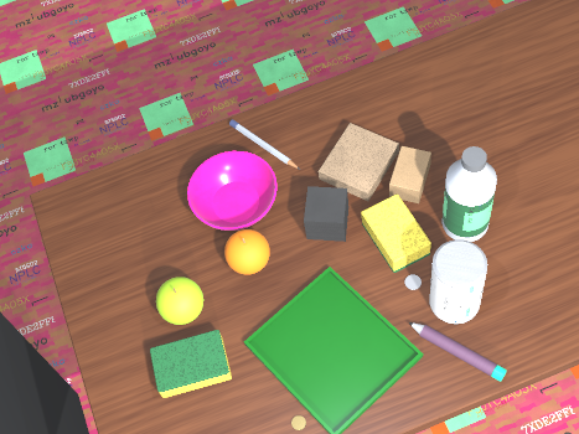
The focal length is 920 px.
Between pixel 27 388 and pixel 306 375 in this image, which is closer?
pixel 306 375

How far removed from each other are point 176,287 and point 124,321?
0.105 m

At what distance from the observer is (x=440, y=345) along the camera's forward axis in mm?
1200

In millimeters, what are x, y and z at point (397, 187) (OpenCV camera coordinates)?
(151, -41, 1296)

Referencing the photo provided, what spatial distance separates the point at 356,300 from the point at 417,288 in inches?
3.29

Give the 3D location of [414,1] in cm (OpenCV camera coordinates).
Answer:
(34.3, -58.9, 252.5)

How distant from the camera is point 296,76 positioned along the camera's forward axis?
2.444 metres

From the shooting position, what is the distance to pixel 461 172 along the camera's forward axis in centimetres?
116.5

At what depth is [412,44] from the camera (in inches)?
96.71

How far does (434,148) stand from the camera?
1358 mm

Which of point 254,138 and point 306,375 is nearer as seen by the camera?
point 306,375

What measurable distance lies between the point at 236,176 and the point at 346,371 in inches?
13.28

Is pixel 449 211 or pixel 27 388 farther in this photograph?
pixel 27 388

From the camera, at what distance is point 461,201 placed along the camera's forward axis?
3.895ft

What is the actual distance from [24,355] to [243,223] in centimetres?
63.4

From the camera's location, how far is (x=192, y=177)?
132.6 centimetres

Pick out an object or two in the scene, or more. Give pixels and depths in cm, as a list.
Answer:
- marker (460,351): 119.0 cm
- box (409,174): 129.9 cm
- sponge (190,363): 120.3 cm
- block (326,213): 126.1 cm

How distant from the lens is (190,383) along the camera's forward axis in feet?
3.915
